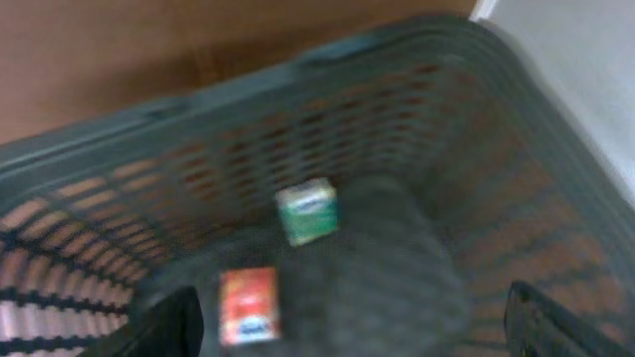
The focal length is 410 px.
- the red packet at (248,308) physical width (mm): 58
